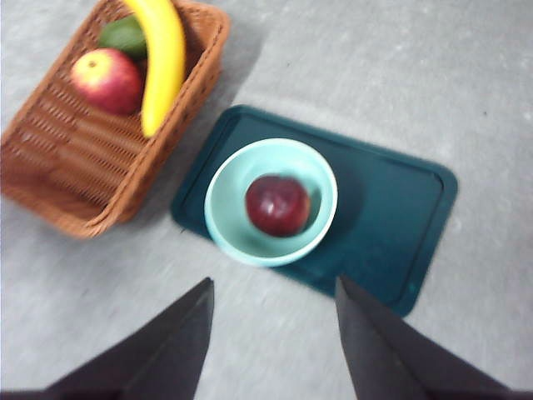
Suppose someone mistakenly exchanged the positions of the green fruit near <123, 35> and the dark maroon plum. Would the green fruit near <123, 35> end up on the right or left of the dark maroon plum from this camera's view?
Right
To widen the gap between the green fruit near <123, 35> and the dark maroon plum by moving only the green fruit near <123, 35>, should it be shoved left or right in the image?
Left
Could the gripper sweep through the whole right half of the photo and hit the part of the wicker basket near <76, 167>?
No
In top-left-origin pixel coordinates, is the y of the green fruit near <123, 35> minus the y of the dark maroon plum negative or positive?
Negative
